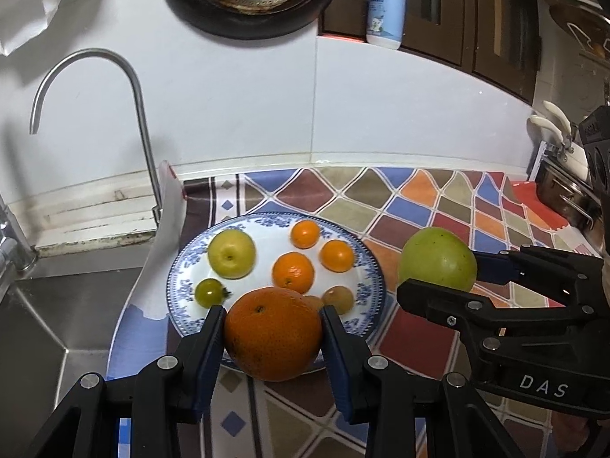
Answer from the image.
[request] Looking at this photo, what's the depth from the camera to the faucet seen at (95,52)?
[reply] 15.6 cm
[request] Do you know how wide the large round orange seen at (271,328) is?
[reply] 3.9 cm
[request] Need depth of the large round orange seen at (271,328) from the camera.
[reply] 9.8 cm
